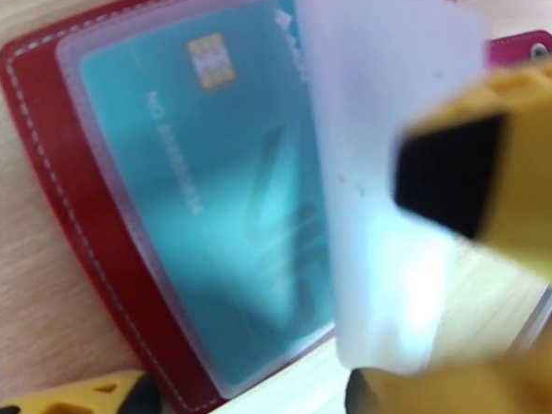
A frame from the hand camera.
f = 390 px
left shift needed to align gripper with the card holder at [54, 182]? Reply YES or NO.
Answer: YES
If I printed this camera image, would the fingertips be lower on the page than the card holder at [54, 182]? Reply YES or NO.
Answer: YES
